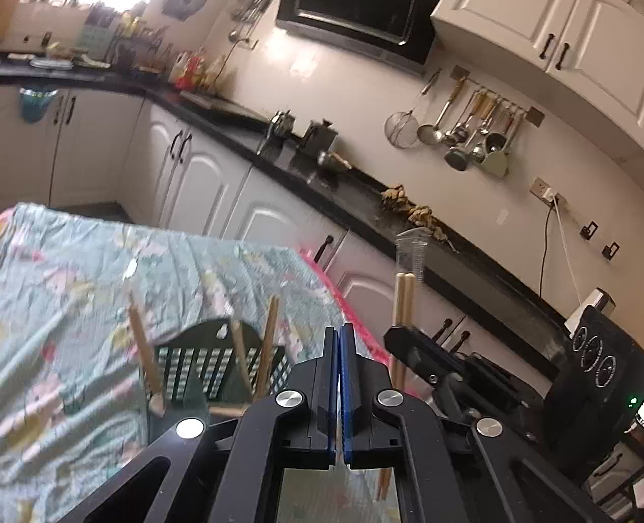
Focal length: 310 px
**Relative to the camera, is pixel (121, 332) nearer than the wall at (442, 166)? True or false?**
true

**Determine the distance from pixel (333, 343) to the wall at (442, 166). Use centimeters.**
approximately 127.4cm

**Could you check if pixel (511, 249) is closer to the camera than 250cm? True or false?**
true

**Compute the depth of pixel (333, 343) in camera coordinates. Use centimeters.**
approximately 11.1cm

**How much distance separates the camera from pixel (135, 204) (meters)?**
approximately 1.357m

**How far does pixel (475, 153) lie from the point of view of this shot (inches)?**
approximately 43.2in

